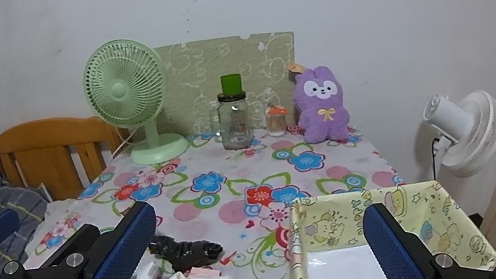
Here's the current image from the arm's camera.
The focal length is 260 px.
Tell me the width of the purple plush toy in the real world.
Approx. 11.7 centimetres.
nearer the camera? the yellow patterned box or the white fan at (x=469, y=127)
The yellow patterned box.
